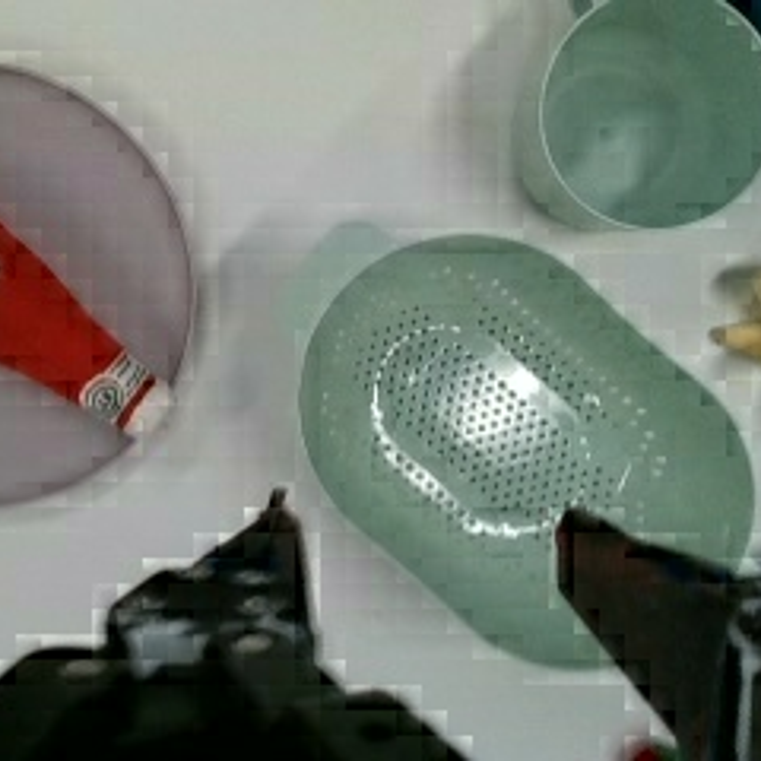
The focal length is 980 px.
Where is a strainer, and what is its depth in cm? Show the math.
Location: (499, 410)
Edges: (411, 569), (628, 325)
Apparent span = sqrt((628 - 411)^2 + (569 - 325)^2) = 327 px
Physical span ≈ 18.0 cm
Distance = focal length * physical span / apparent span = 980 * 18.0 / 327 = 53.9 cm
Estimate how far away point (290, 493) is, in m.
0.58
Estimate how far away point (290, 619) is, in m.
0.12
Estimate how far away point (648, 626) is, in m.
0.15
